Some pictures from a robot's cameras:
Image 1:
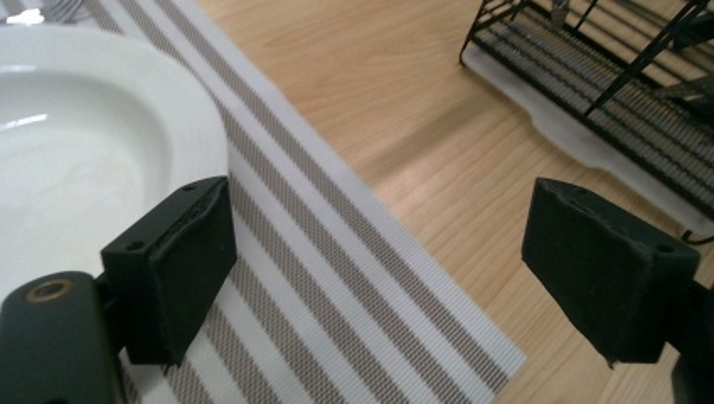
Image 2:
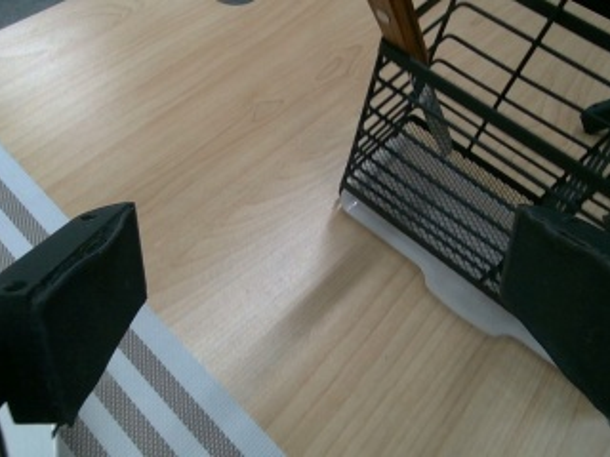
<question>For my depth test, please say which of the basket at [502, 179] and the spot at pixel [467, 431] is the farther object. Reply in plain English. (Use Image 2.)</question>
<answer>The basket at [502, 179] is deeper.</answer>
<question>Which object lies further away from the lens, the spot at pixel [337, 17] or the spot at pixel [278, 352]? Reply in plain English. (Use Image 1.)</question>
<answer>It would be the spot at pixel [337, 17].</answer>
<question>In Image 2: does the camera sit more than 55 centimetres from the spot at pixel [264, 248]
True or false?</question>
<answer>false</answer>
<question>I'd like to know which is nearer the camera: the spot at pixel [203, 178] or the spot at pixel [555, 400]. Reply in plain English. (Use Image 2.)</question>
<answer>It's the spot at pixel [555, 400].</answer>
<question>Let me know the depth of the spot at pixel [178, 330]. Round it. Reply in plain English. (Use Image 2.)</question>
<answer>Somewhere near 23 centimetres.</answer>
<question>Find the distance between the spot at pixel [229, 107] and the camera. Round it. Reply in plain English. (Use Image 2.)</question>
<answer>It's about 31 centimetres away.</answer>
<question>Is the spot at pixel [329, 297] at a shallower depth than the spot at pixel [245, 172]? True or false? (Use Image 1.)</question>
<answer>true</answer>
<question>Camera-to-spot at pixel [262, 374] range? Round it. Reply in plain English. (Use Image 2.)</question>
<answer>It's 22 centimetres away.</answer>
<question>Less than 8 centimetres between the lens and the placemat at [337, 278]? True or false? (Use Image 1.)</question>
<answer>false</answer>
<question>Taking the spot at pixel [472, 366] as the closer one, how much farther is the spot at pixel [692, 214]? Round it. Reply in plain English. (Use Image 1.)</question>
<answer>Around 5 centimetres deeper.</answer>
